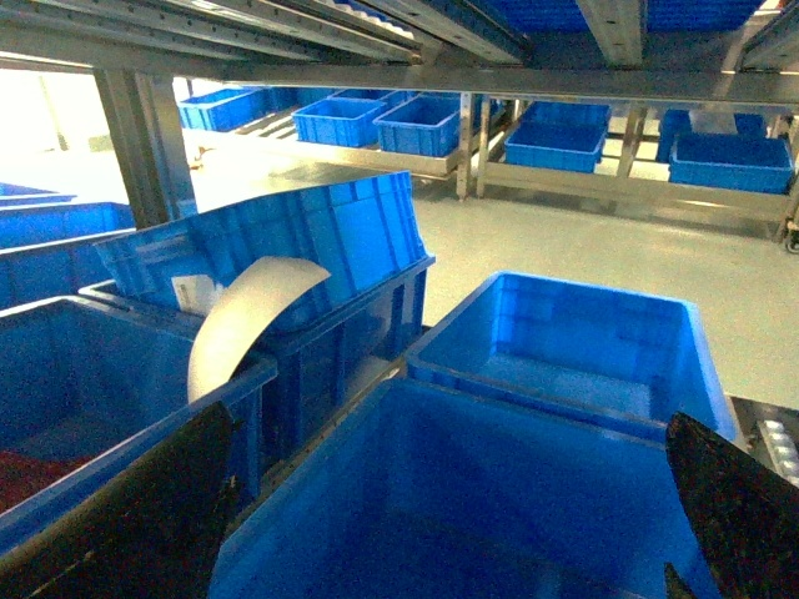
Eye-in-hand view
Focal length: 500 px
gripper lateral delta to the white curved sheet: left: 16cm
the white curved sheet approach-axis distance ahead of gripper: 35cm
